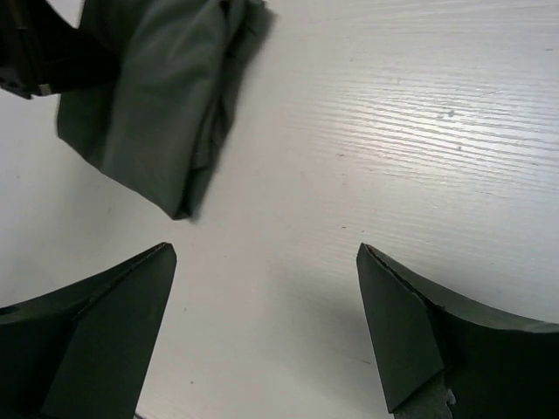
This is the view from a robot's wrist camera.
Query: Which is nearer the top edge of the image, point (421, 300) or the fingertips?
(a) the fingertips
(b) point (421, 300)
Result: a
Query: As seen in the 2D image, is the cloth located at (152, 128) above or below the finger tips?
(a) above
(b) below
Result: a
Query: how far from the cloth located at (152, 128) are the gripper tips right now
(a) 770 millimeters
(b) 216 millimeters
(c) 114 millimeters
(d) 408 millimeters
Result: b
